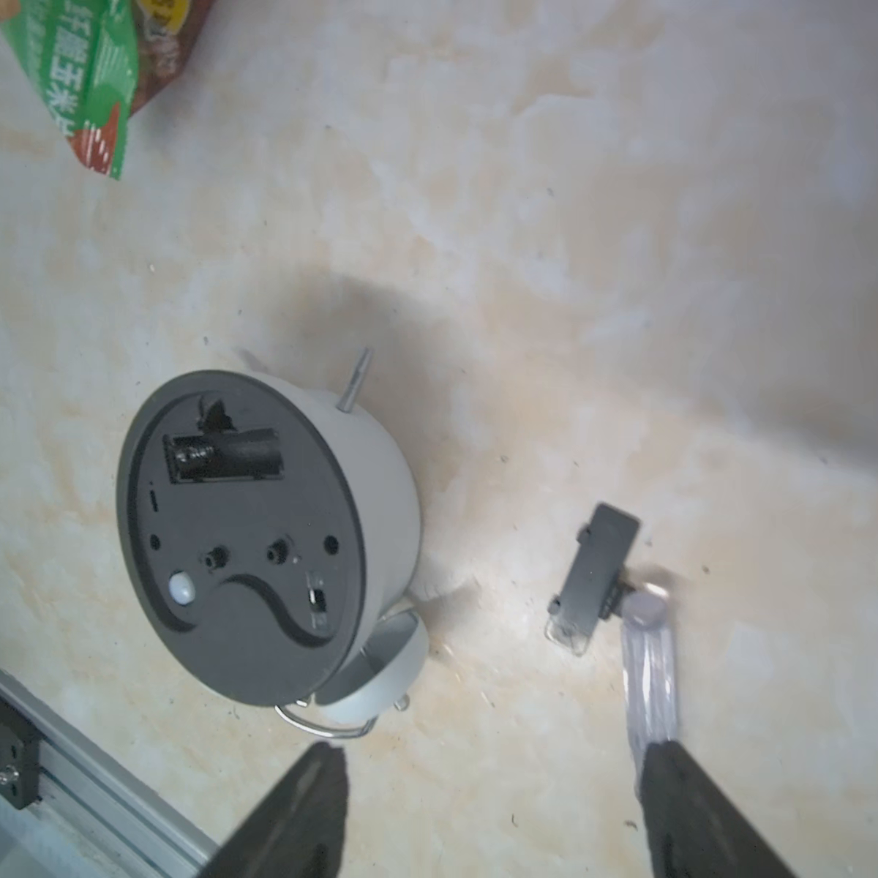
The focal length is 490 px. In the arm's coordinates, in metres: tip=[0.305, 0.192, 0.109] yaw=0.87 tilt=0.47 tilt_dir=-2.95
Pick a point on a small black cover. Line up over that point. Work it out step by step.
Small black cover: pixel (597, 579)
Where the gripper would land: (593, 570)
Error right in the image ≈ 0.001 m
Error up in the image ≈ -0.003 m
Image right, in the arm's axes = (cos(yaw), sin(yaw)) = (cos(0.87), sin(0.87)) = (0.645, 0.764)
Image up, in the arm's axes = (-sin(yaw), cos(yaw)) = (-0.764, 0.645)
Move = error right · image right + error up · image up = 0.001 · (0.645, 0.764) + (-0.003) · (-0.764, 0.645) = (0.003, -0.001) m
Goal = tip + move = (0.305, 0.192) + (0.003, -0.001) = (0.308, 0.191) m
Length of the move = √(0.003² + (-0.001)²) = 0.003 m
Lined up already (within 0.02 m)? 0.003 < 0.02, so yes
